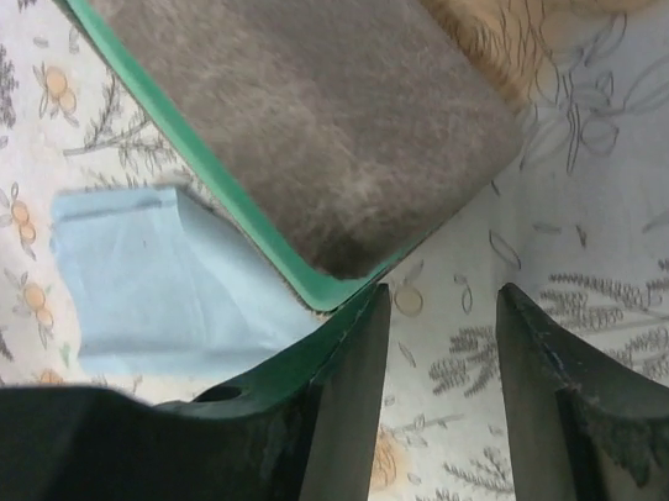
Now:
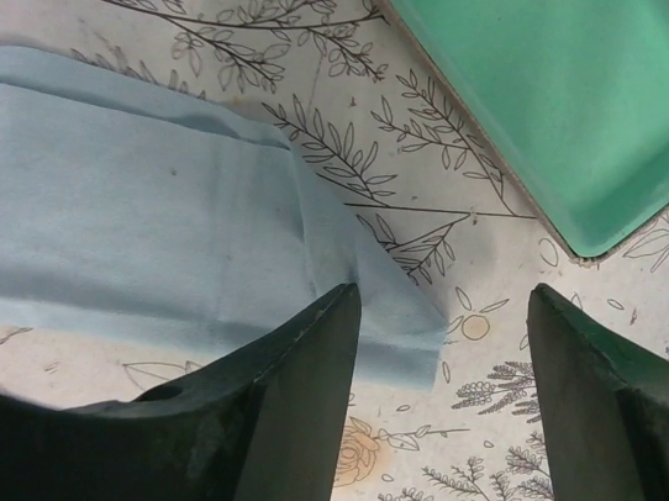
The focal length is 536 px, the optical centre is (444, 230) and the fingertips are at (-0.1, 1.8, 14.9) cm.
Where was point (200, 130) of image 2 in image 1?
[145, 209]
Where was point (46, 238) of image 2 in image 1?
[113, 311]
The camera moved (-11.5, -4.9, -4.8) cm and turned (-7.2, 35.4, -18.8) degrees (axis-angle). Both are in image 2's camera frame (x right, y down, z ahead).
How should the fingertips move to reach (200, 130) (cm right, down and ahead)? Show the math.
Match in image 1: (145, 209)
Lens distortion: small
Without the rotation = (145, 209) rotated by (7.2, -35.4, 18.8) degrees = (-626, -212)
Parallax in x = -626 - 200 = -826 px
Pixels from centre = -626 - 444 = -1070 px
Depth = (focal length * move right - pixels from centre * move ahead) / parallax = (536 * (-11.5) - (-1070) * (-4.8)) / (-826) = (-6164 - 5136) / (-826) = -11300 / (-826) = 13.7 cm
Right of the camera = (x - centre x) * depth / focal length = (200 - 444) * 13.7 / 536 = -6.2 cm
Down from the camera = (y - centre y) * depth / focal length = (130 - 230) * 13.7 / 536 = -2.6 cm
Offset = (right, down, depth) - fingertips = (-6.2, -2.6, 13.7) - (-0.1, 1.8, 14.9) = (-6.1, -4.4, -1.2) cm
Would the fingertips close on that exact spot? no
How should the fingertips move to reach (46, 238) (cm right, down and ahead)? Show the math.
Match in image 1: (113, 311)
Lens distortion: small
Without the rotation = (113, 311) rotated by (7.2, -35.4, 18.8) degrees = (-832, -48)
Parallax in x = -832 - 46 = -878 px
Pixels from centre = -832 - 444 = -1276 px
Depth = (focal length * move right - pixels from centre * move ahead) / parallax = (536 * (-11.5) - (-1276) * (-4.8)) / (-878) = (-6164 - 6124.8) / (-878) = -12288.8 / (-878) = 14.0 cm
Right of the camera: about -10.6 cm
Down from the camera: about 0.2 cm
Offset = (right, down, depth) - fingertips = (-10.6, 0.2, 14.0) - (-0.1, 1.8, 14.9) = (-10.5, -1.6, -0.9) cm
Would the fingertips close on that exact spot? no
